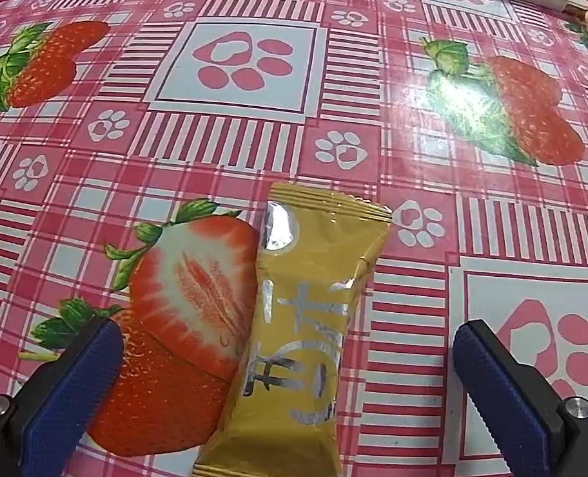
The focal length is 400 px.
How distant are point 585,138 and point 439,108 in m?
0.082

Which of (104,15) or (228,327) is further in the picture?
(104,15)

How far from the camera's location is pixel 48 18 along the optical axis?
0.199 m

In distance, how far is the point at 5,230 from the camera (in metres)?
0.127

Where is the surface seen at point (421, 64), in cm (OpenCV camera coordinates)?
(6.2, -8.3, 17.2)

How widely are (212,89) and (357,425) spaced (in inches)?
5.56

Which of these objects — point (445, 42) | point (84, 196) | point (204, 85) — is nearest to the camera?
point (84, 196)

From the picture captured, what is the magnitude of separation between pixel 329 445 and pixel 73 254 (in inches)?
4.05

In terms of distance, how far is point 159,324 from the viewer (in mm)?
116

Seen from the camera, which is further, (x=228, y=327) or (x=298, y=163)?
(x=298, y=163)

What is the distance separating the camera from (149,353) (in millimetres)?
111

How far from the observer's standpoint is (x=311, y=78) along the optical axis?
0.165 m

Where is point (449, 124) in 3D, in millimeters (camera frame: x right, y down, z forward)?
(66, -47, 154)

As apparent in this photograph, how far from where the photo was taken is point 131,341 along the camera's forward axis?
112 mm

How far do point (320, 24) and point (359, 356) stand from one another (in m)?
0.162

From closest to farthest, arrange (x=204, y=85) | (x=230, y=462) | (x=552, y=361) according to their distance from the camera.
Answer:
(x=230, y=462) → (x=552, y=361) → (x=204, y=85)

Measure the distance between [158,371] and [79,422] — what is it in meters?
0.032

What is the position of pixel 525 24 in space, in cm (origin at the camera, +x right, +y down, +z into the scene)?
(15.4, -13.7, 20.1)

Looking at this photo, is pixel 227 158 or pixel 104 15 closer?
pixel 227 158

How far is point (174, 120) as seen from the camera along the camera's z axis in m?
0.152

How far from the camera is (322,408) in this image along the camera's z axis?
9.1 centimetres

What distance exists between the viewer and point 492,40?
18.8 centimetres

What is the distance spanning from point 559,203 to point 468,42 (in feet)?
0.344
